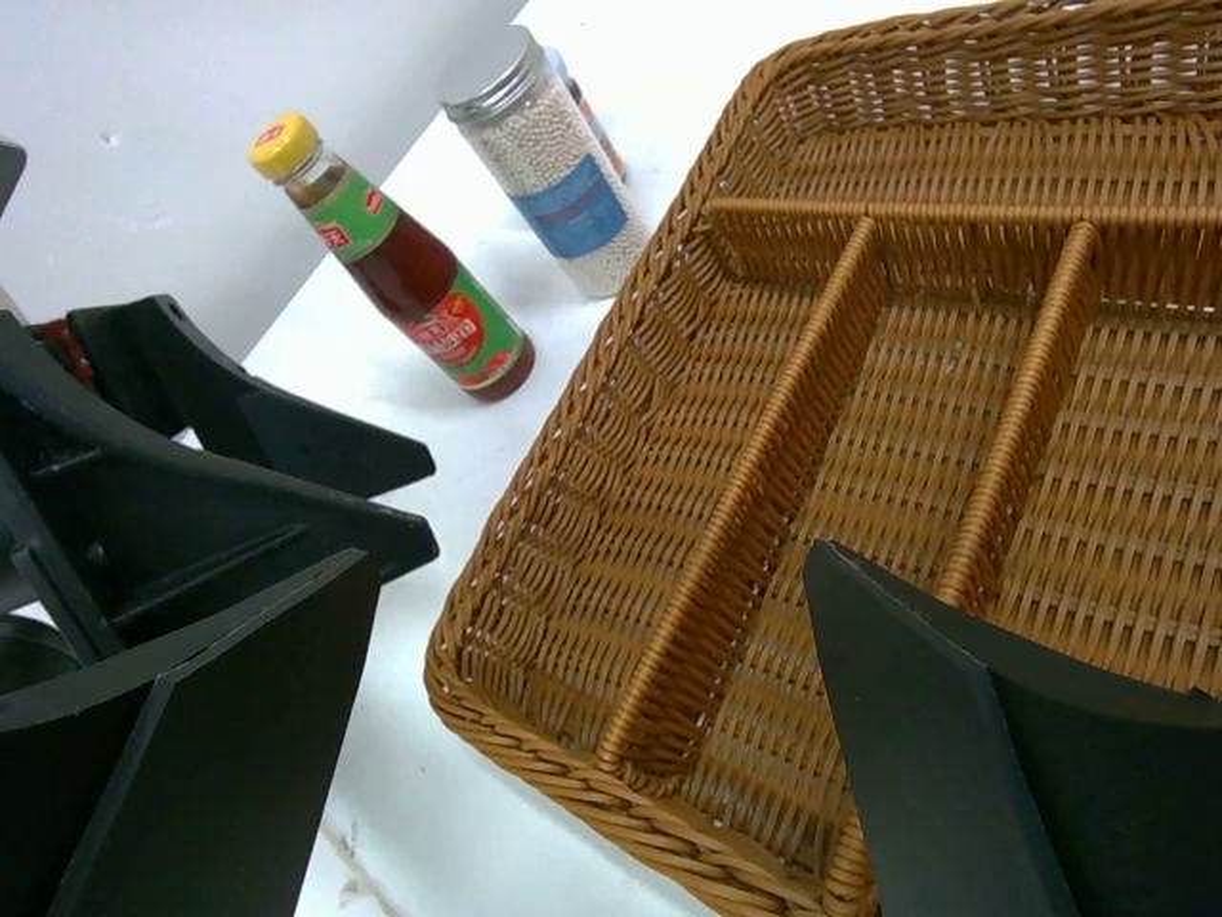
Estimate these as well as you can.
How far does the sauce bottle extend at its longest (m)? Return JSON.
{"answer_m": 0.190}
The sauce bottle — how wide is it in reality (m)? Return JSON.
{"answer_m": 0.045}
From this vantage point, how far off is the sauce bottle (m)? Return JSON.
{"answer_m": 0.386}
